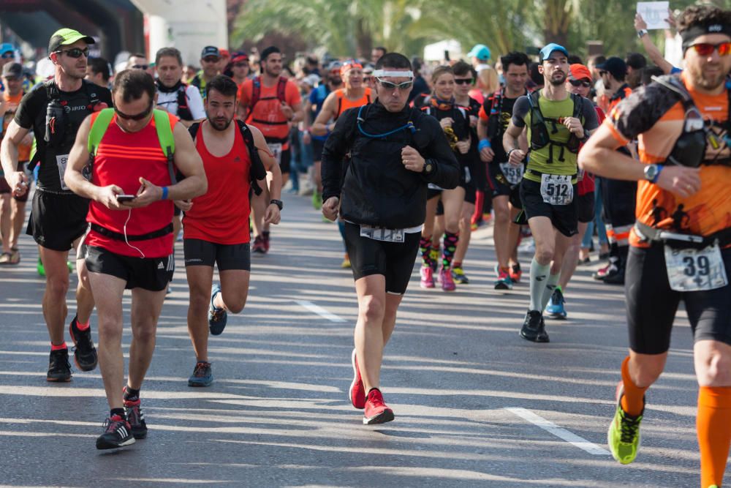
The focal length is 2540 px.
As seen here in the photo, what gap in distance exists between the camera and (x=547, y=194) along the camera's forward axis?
19.3m

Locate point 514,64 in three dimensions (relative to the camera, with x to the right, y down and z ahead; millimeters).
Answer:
(1367, -1652, 23375)

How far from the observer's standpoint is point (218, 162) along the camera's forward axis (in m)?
15.6

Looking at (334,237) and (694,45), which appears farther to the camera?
(334,237)

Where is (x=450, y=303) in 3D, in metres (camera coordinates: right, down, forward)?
(0.78, 0.54, 23.27)

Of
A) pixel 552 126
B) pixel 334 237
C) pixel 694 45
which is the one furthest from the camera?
pixel 334 237

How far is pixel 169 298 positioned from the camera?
76.3 ft

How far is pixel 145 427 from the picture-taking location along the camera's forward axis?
43.7 ft

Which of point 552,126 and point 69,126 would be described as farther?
point 552,126

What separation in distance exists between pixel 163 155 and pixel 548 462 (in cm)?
246

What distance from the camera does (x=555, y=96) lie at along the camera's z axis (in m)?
19.3

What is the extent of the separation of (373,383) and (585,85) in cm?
821

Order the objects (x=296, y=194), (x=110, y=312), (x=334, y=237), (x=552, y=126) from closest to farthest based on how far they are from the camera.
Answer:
1. (x=110, y=312)
2. (x=552, y=126)
3. (x=334, y=237)
4. (x=296, y=194)

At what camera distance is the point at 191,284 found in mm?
15406

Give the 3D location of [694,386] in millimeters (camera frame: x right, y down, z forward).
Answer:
(2111, 916, 16344)

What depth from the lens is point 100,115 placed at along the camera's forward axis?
504 inches

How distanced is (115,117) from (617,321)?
31.7 ft

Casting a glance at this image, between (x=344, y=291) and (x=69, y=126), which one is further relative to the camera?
(x=344, y=291)

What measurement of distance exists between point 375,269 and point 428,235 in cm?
1097

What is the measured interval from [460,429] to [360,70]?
560 inches

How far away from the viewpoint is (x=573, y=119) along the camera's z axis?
19.0 meters

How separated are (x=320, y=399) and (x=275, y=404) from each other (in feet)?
1.47

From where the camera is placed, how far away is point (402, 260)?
46.6 feet
